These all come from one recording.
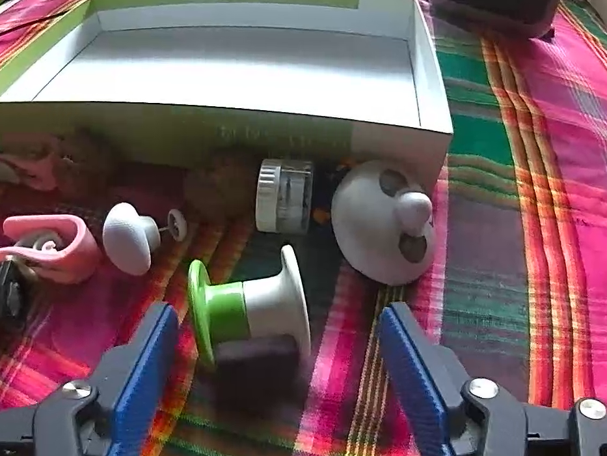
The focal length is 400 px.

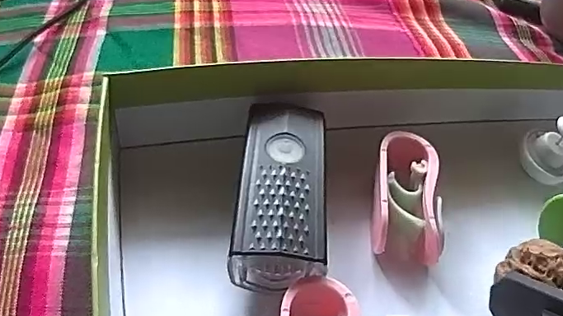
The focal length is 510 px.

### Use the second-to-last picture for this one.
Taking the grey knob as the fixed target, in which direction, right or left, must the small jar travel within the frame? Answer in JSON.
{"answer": "left"}

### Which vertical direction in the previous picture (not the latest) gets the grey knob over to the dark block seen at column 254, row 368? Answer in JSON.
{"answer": "down"}

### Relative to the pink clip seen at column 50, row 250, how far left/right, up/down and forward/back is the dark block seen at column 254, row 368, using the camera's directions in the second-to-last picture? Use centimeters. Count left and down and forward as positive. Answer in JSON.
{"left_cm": -7.6, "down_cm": 3.4, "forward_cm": -1.2}

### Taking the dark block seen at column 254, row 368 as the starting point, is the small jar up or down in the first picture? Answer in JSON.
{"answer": "up"}

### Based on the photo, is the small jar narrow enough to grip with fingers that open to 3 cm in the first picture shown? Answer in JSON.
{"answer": true}

